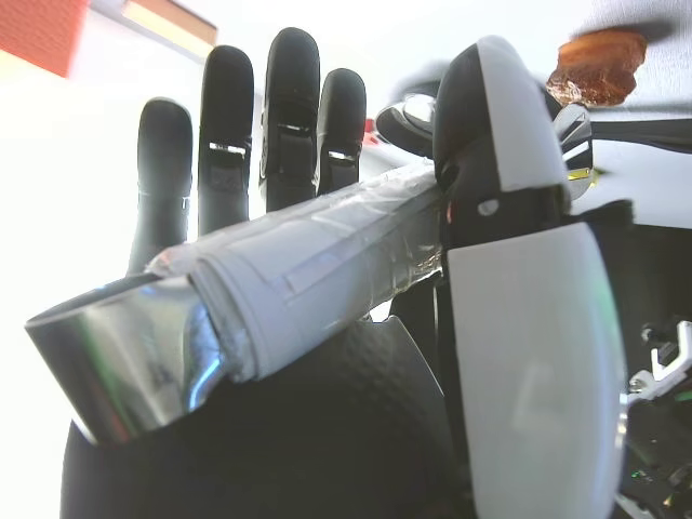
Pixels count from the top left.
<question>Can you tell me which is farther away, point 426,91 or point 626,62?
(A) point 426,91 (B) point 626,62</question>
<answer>A</answer>
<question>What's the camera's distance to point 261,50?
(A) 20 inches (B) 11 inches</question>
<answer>B</answer>
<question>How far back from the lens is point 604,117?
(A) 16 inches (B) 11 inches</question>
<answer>B</answer>
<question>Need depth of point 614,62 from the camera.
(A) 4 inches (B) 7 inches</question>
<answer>B</answer>
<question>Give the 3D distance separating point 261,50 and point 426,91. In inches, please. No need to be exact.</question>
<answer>6 inches</answer>
